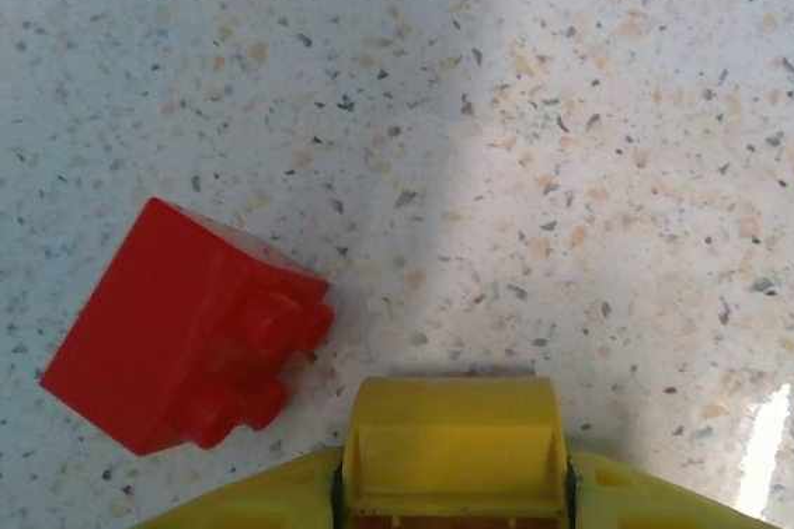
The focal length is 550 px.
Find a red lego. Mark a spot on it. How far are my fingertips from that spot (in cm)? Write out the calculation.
Where the fingertips would meet: at (456, 481), depth ≈ 9.3 cm
Red lego: at (173, 355), depth ≈ 7.5 cm
Forward = object depth − fingertip depth = 7.5 − 9.3 = -1.8 cm
Right of the fingertips ≈ -3.9 cm
Down from the fingertips ≈ -2.4 cm
Straight-line distance = √(forward² + right² + down²) = √((-1.8)² + (-3.9)² + (-2.4)²) = 4.9 cm
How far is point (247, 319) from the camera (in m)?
0.08
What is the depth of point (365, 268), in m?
0.10
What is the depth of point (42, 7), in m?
0.12
